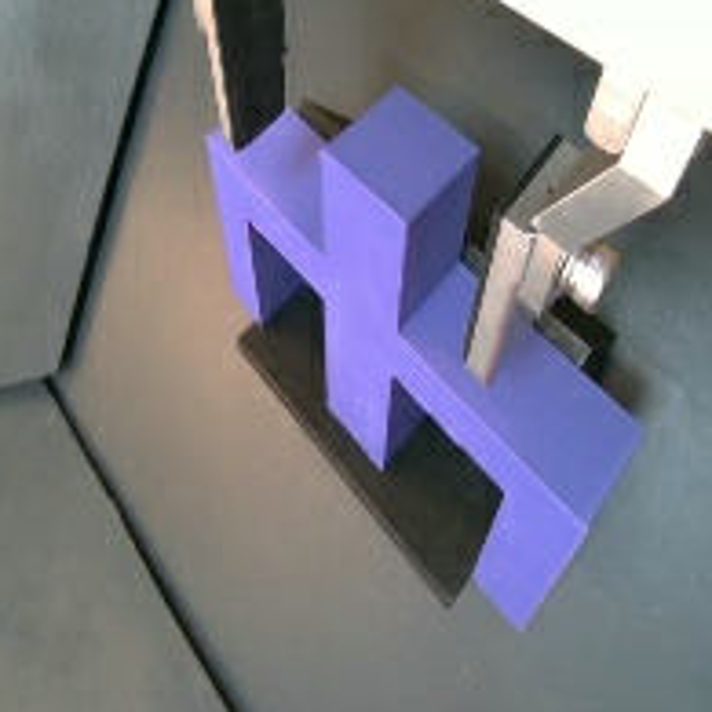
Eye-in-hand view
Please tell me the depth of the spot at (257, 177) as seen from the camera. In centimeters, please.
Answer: roughly 19.2 centimeters
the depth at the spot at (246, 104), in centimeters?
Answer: roughly 15.9 centimeters
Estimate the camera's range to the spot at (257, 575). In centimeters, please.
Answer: roughly 29.9 centimeters
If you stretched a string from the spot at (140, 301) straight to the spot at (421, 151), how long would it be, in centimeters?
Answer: roughly 23.9 centimeters
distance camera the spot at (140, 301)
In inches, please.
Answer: roughly 13.3 inches
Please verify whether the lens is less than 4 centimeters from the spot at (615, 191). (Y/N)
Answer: N
